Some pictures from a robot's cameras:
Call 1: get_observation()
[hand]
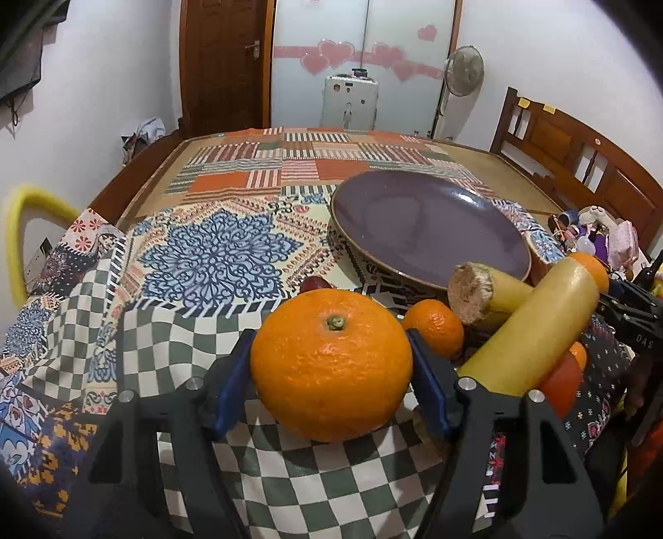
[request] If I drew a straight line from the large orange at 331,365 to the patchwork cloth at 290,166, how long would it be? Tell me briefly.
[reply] Close to 0.790m.
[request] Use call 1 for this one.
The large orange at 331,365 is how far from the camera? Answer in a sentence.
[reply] It's about 0.077m away.
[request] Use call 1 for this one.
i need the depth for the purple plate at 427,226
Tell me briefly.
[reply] About 0.231m from the camera.
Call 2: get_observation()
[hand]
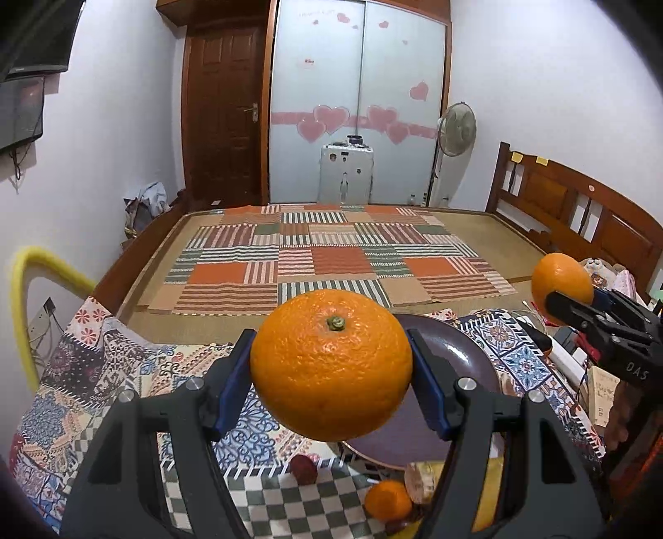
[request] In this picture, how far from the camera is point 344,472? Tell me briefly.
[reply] About 0.163m from the camera.
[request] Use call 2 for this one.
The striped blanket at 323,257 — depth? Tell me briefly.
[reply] Roughly 0.833m from the viewpoint.
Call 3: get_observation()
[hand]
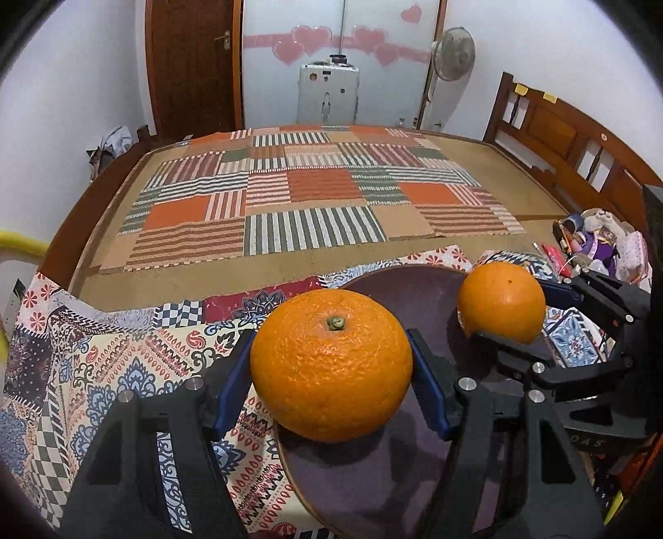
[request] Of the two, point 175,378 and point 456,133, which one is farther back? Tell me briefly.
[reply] Point 456,133, by depth.
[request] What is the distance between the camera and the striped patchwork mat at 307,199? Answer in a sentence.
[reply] It's 0.602m away.
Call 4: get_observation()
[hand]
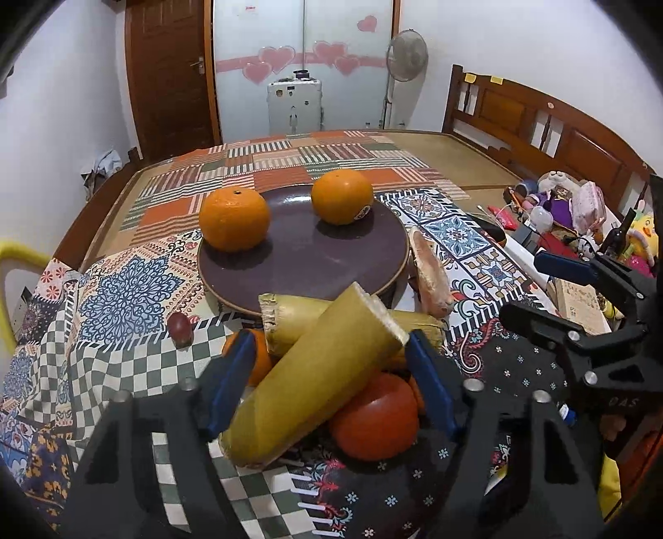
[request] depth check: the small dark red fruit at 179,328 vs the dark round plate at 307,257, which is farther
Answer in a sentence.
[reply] The dark round plate is the more distant one.
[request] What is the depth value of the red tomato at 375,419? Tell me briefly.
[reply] About 0.099m from the camera.
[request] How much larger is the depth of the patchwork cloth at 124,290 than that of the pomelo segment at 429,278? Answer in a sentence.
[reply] It's 0.050m deeper.
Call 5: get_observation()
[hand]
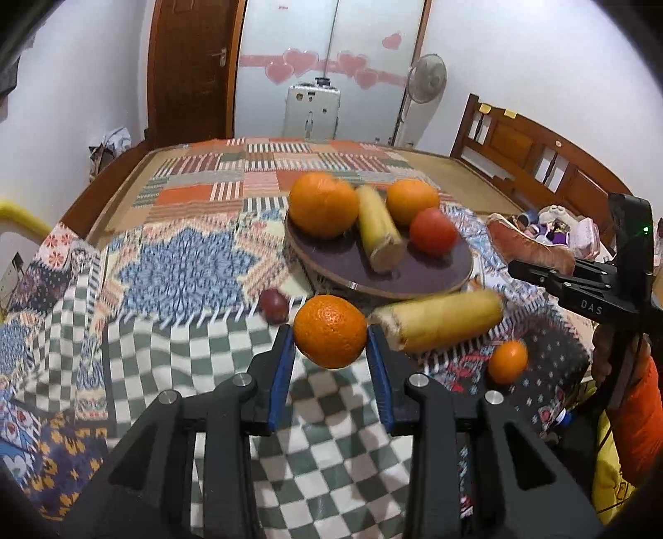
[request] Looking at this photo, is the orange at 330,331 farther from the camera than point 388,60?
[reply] nope
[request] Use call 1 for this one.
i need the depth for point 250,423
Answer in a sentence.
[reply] It's roughly 0.105m from the lens.
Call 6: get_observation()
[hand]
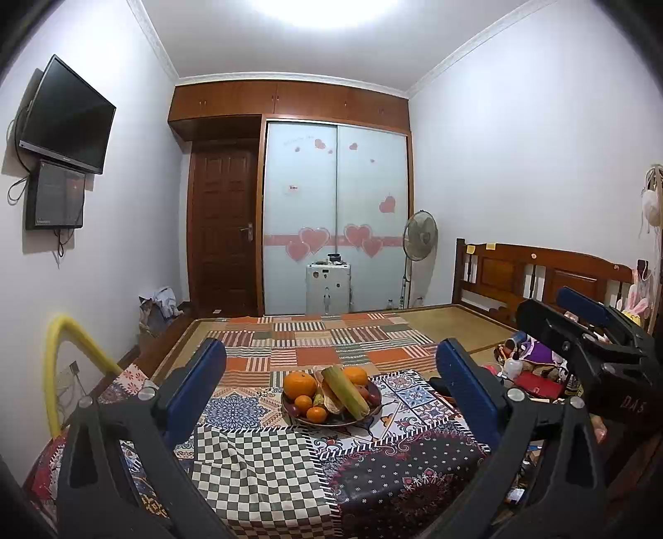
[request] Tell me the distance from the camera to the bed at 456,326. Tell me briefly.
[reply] Depth: 1.382m.
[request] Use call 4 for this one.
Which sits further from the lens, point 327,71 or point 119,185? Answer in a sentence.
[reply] Point 327,71 lies farther out.
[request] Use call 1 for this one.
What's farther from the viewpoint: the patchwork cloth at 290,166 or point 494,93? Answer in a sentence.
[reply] It's point 494,93.
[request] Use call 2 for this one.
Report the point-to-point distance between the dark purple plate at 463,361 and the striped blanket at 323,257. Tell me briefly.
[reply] Straight line: 0.625m.
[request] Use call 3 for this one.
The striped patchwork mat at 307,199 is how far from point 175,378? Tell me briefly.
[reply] About 0.525m apart.
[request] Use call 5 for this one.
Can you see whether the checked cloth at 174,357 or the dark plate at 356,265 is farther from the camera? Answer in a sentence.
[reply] The more distant is the dark plate.
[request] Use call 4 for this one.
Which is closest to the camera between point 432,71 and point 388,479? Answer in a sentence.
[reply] Point 388,479 is in front.
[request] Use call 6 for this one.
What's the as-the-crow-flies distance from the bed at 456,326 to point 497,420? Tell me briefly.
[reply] Around 1.522m, point to point.
